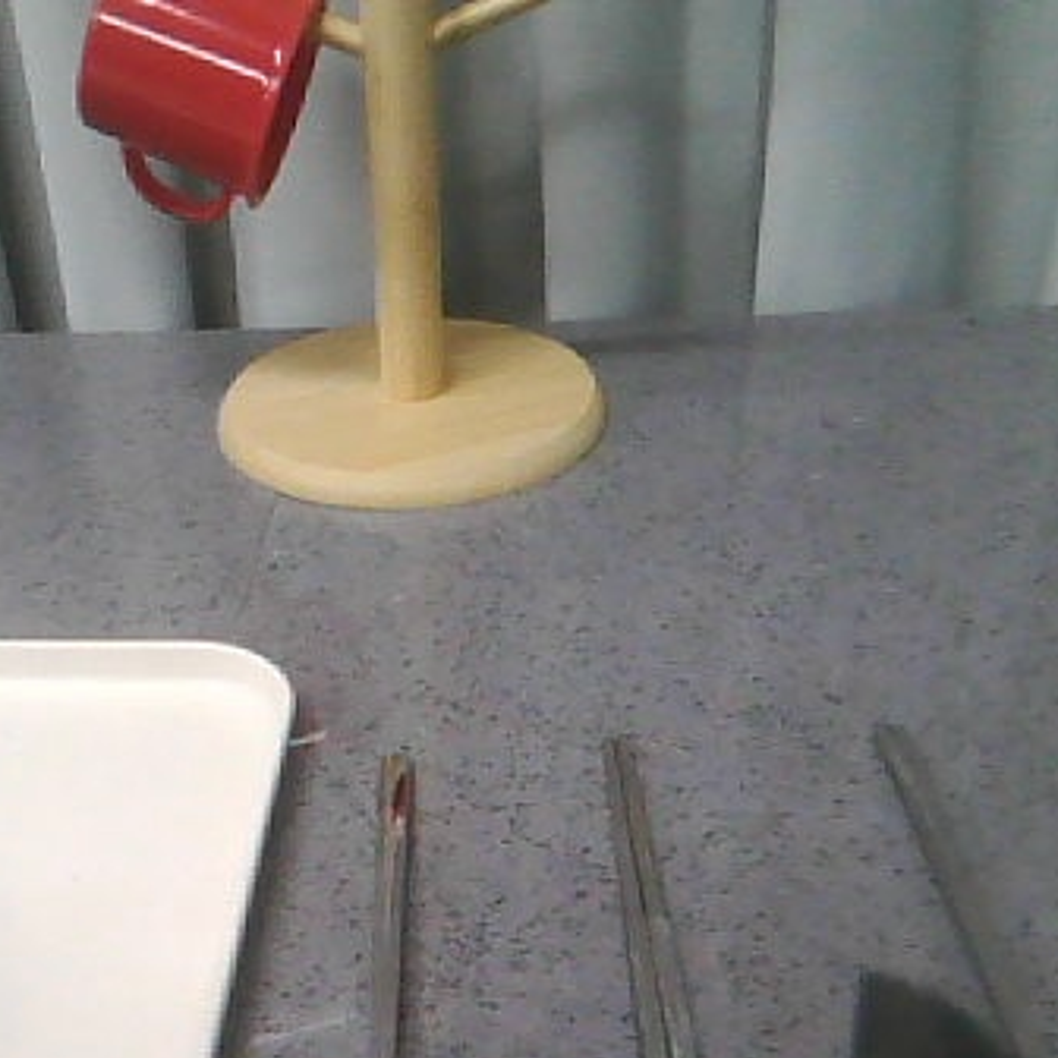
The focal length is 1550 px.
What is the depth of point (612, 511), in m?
0.532
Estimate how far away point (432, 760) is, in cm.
42.5
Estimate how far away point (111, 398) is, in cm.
63.7
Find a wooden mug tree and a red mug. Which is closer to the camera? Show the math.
Wooden mug tree: at (407, 410), depth ≈ 58.1 cm
Red mug: at (196, 80), depth ≈ 51.0 cm
Comparison: 51.0 < 58.1
Closer to the camera: red mug
